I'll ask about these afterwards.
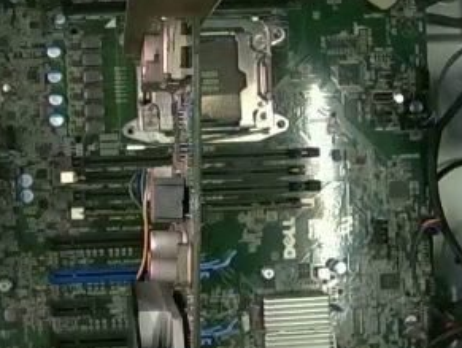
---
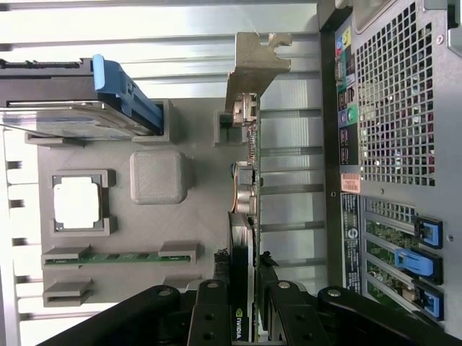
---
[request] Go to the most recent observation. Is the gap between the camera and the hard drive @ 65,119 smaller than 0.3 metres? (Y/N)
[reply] Y
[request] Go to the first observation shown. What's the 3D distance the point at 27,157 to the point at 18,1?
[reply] My estimate is 0.097 metres.
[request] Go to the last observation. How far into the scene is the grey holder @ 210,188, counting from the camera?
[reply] It's roughly 0.293 metres from the lens.
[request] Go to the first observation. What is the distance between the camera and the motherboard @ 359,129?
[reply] It's 0.411 metres away.
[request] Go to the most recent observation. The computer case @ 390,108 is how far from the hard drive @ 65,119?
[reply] I get 0.215 metres.
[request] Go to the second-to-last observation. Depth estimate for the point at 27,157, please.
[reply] 0.373 metres from the camera.
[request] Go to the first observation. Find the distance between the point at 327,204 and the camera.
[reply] Looks like 0.406 metres.
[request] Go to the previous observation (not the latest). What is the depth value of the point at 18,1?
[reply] Looks like 0.372 metres.
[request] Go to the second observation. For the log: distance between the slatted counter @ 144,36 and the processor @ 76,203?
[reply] My estimate is 0.181 metres.
